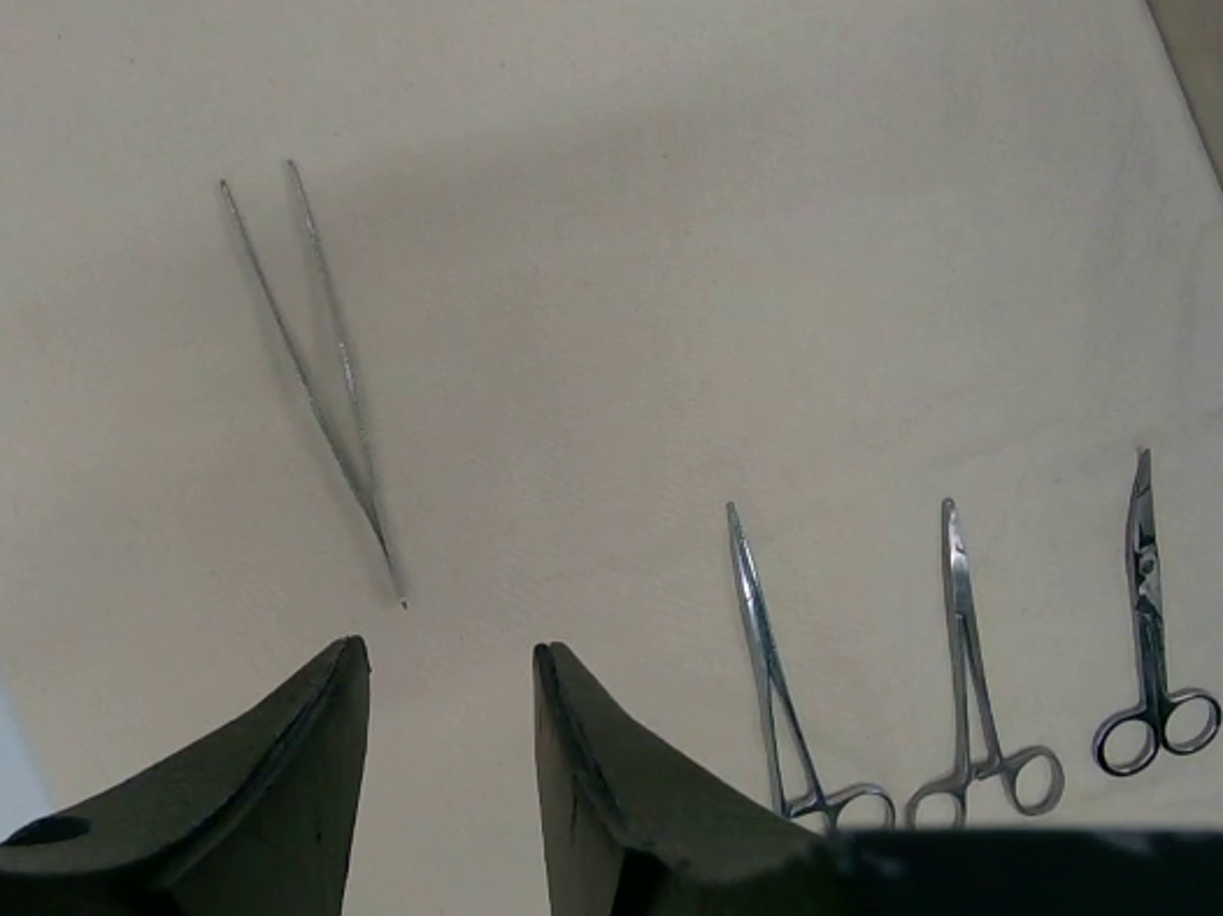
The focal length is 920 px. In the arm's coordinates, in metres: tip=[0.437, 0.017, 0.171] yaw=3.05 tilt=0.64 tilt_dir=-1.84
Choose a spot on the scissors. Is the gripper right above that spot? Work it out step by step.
Scissors: at (1156, 705)
Going straight down, the gripper lands at: (416, 487)
Gap right in the image ≈ 0.288 m
Gap up in the image ≈ -0.093 m
Image right, in the arm's axes = (cos(yaw), sin(yaw)) = (cos(3.05), sin(3.05)) = (-0.996, 0.091)
Image up, in the arm's axes = (-sin(yaw), cos(yaw)) = (-0.091, -0.996)
Move = gap right × image right + gap up × image up = 0.288 × (-0.996, 0.091) + (-0.093) × (-0.091, -0.996) = (-0.278, 0.119) m
Target = tip + move = (0.437, 0.017) + (-0.278, 0.119) = (0.159, 0.136) m
Distance to move = √((-0.278)² + 0.119²) = 0.302 m
Lined up (within 0.02 m)? 0.302 ≥ 0.02, so no
